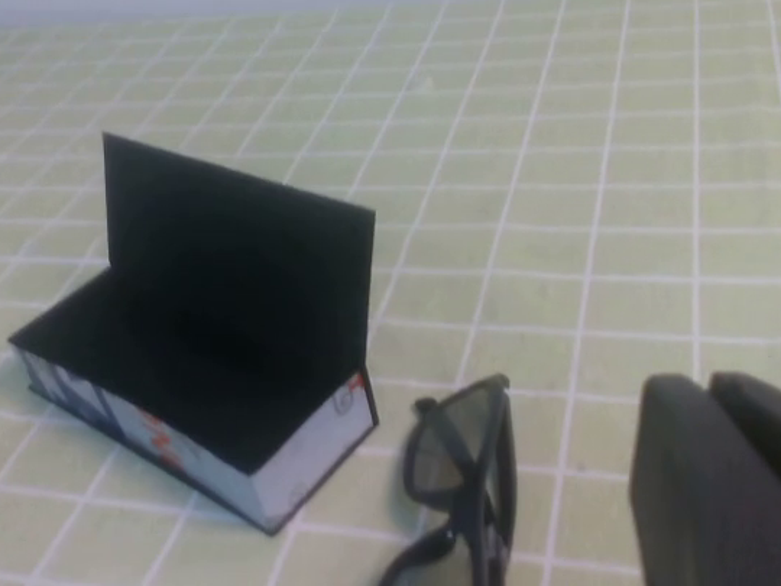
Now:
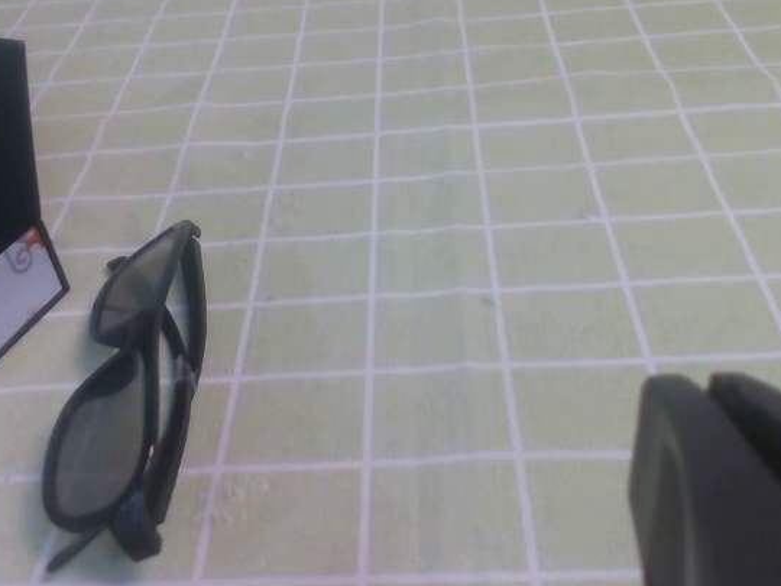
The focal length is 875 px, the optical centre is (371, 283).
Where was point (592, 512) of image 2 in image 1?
out of view
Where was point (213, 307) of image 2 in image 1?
[521, 469]
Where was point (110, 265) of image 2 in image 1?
[418, 405]
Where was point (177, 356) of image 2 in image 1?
[488, 525]
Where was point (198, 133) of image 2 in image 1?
[501, 258]
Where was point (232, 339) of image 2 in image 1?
[542, 512]
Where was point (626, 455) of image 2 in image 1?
out of view
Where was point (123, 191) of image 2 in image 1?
[427, 317]
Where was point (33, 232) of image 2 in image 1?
[357, 376]
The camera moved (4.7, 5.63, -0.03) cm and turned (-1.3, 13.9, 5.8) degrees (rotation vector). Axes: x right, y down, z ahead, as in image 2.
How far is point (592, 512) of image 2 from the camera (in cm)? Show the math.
Match in image 1: out of view, so can't triangulate
Depth: about 28.0 cm
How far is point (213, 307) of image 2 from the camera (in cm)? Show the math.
Match in image 1: (521, 469)
Lens distortion: small
Without the rotation = (521, 469) rotated by (1.3, -13.9, -5.8) degrees = (324, 441)
Shift in y = 441 - 307 = 134 px
Pixels from centre = 441 - 283 = 158 px
Depth = (focal length * move down - pixels from centre * move ahead) / shift = (875 * 5.63 - 158 * (-0.03)) / 134 = (4926.25 - (-4.74)) / 134 = 4930.99 / 134 = 36.8 cm
